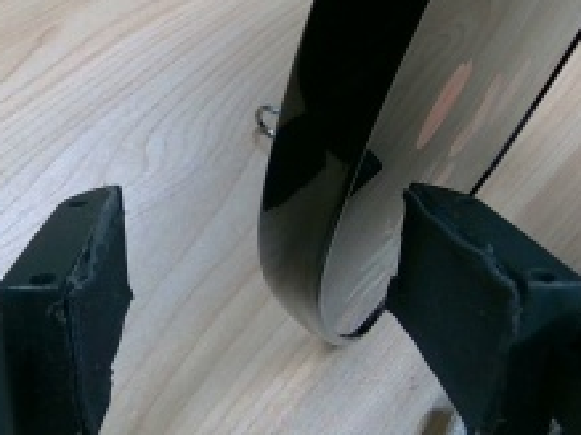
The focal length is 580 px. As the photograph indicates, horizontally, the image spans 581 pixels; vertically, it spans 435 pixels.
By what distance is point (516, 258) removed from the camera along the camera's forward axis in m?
0.08

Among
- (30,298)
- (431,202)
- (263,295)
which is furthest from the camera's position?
(263,295)

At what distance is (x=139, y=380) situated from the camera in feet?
0.57

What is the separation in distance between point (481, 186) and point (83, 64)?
6.77 inches

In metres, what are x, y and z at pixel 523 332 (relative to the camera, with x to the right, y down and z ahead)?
(0.030, 0.015, 0.078)

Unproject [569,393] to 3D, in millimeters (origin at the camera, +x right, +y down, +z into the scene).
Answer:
(36, 23, 78)

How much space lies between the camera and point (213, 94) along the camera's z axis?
24.1cm

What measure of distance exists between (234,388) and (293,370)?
0.068 feet

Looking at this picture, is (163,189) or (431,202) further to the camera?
(163,189)

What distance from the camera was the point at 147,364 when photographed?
176mm

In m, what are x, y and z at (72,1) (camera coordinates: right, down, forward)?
(-0.096, -0.096, 0.248)

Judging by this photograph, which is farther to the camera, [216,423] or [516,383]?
[216,423]

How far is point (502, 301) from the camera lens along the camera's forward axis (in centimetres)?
8.0

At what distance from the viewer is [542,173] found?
262 millimetres

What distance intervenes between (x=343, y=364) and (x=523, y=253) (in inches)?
4.65

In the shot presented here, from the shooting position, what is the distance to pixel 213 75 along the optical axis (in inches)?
9.67

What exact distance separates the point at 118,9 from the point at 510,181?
18.6 cm

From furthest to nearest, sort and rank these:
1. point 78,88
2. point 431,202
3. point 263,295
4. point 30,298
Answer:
1. point 78,88
2. point 263,295
3. point 431,202
4. point 30,298

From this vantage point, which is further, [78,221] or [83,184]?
[83,184]

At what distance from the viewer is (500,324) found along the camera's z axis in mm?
80

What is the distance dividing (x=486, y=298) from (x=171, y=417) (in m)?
0.12

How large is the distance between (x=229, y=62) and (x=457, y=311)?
0.621 feet

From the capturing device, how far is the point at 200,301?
7.56 inches
